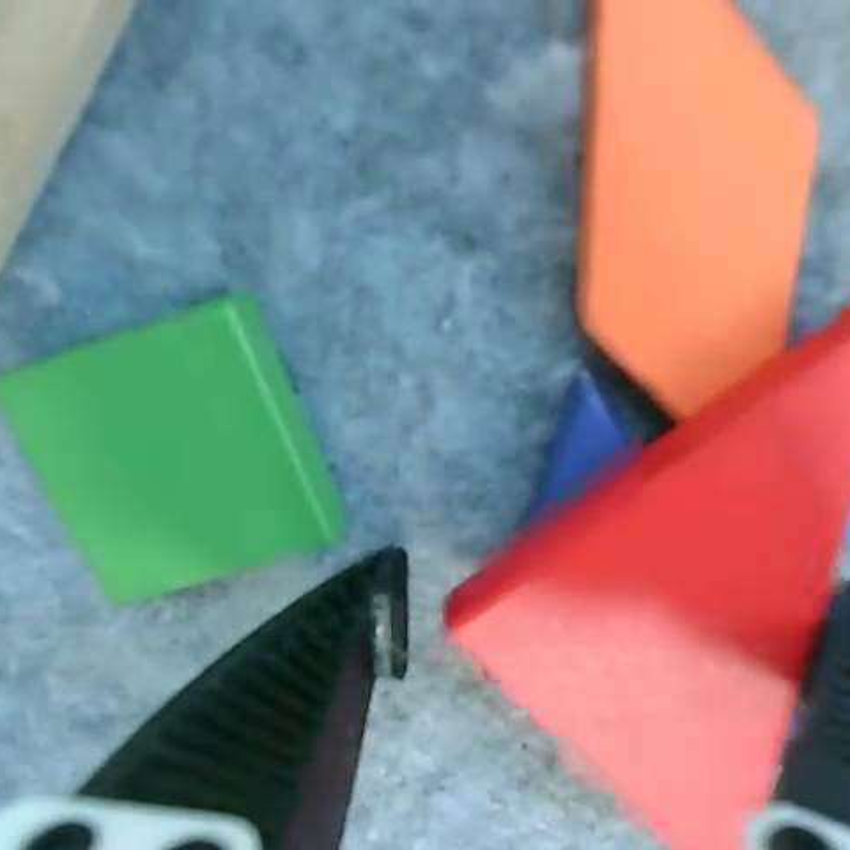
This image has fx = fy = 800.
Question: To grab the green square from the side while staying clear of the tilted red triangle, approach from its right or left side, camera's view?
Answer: left

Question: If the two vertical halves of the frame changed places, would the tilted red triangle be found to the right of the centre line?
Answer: no

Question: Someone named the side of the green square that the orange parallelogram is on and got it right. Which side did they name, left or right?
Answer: right

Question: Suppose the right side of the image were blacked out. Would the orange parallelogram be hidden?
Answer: yes

